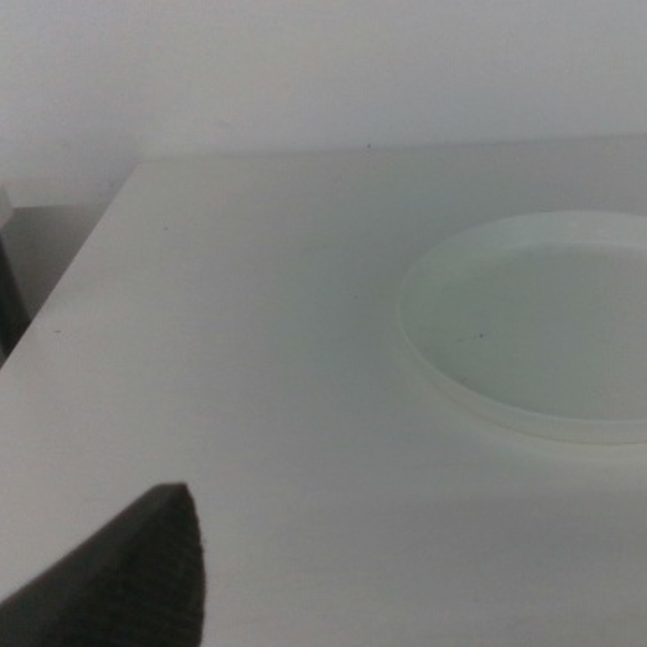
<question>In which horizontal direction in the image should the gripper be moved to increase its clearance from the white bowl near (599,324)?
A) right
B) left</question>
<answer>B</answer>
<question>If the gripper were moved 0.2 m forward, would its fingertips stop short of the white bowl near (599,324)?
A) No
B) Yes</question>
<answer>B</answer>
